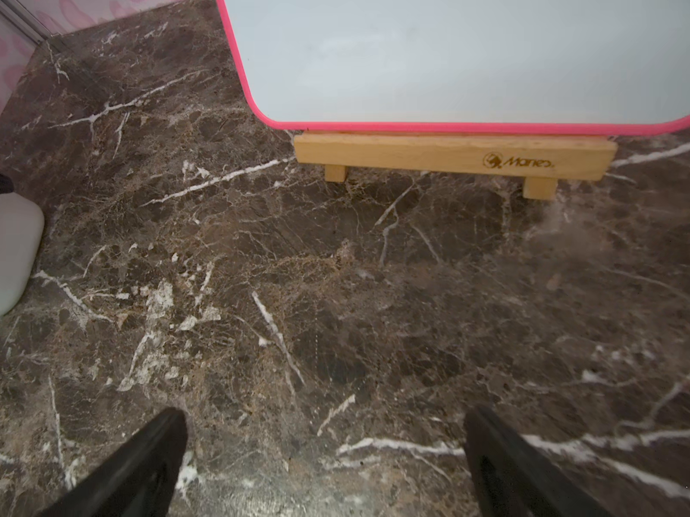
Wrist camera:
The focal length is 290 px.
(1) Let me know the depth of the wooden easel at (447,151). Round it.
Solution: 0.19 meters.
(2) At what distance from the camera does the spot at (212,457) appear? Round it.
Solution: 0.22 meters.
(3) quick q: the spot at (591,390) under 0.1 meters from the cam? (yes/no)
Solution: No.
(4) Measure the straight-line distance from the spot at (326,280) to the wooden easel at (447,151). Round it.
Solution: 0.12 meters.
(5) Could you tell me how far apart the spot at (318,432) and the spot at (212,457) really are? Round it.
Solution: 0.09 meters.
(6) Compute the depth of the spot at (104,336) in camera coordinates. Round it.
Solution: 0.27 meters.
